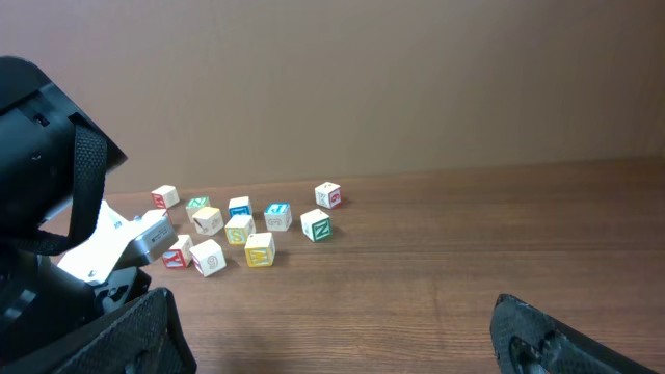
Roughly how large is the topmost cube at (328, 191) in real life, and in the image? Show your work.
Real span ≈ 4.2 cm
Endpoints: (328, 182), (328, 208)
Span in pixels = 208 - 182 = 26 px
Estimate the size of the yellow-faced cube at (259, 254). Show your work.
Real span ≈ 4.0 cm
Endpoints: (259, 234), (259, 266)
Span in pixels = 266 - 234 = 32 px
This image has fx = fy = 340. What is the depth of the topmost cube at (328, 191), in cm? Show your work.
Depth = focal length · real span / span in pixels = 340 · 4.2 / 26 = 54.9 cm
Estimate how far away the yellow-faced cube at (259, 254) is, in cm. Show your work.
Depth = focal length · real span / span in pixels = 340 · 4.0 / 32 = 42.5 cm
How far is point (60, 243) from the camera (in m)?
0.169
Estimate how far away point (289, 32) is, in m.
0.537
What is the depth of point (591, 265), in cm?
35.9
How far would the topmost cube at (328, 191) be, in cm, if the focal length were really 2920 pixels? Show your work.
Depth = focal length · real span / span in pixels = 2920 · 4.2 / 26 = 471.7 cm
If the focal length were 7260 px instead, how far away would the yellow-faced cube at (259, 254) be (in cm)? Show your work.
Depth = focal length · real span / span in pixels = 7260 · 4.0 / 32 = 907.5 cm
